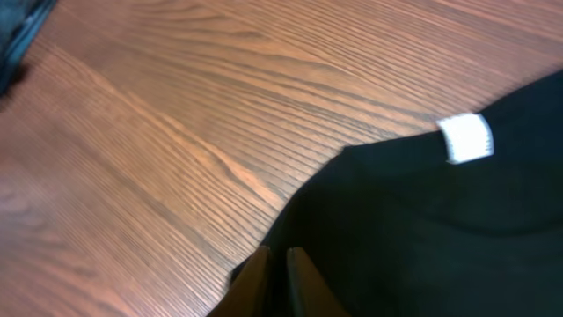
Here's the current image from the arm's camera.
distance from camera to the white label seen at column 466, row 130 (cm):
21.5
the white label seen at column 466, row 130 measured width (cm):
3.1
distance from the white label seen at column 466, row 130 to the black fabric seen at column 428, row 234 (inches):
3.3
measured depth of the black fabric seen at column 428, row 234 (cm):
20.9
